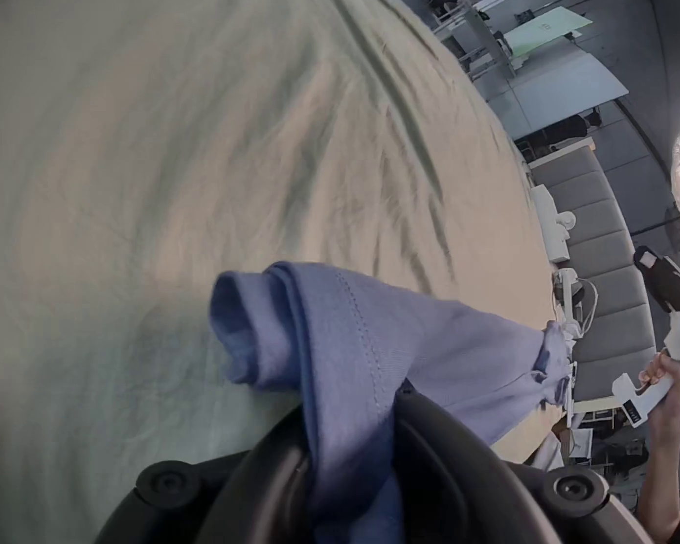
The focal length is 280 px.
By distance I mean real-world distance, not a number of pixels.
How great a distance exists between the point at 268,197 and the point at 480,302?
0.266 meters

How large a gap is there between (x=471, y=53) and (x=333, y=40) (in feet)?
16.294

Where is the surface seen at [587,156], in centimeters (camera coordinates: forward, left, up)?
(86.6, -114.6, 53.6)

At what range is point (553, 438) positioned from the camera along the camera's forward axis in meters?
0.464

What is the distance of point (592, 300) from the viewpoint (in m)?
0.703

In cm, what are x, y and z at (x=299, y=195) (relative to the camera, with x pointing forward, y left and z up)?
(16.3, 2.5, 4.6)

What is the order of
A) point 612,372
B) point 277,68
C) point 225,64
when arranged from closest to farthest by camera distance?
point 225,64, point 277,68, point 612,372

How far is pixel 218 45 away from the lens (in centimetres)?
13.9

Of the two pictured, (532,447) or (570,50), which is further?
(570,50)

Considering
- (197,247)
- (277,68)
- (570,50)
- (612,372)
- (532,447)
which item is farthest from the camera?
(570,50)

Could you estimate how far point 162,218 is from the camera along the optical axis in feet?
0.360

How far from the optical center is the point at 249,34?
6.23 inches

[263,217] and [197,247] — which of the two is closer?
[197,247]

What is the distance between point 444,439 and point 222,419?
96mm

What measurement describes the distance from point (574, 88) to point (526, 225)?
9.838 feet

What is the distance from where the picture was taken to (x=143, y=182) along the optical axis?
10.5 cm

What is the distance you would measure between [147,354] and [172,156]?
9.2 centimetres

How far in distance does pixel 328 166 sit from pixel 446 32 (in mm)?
3992

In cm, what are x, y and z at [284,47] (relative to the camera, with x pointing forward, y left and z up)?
(18.1, 5.4, 18.6)

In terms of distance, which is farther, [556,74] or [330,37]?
[556,74]

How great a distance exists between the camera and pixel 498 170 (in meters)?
0.572

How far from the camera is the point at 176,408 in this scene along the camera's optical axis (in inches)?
3.87

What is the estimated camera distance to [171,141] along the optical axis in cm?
11.6
